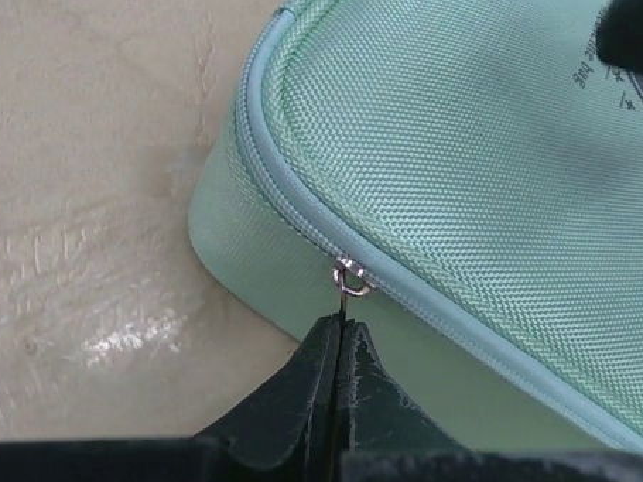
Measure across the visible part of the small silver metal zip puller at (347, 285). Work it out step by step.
Physical size ≈ 1.1 cm
Edges: (332, 268), (358, 298)
Size in the image = √((358 - 332)² + (298 - 268)²) = 40 px
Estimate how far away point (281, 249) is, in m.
0.156
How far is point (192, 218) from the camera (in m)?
0.189
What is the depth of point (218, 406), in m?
0.195
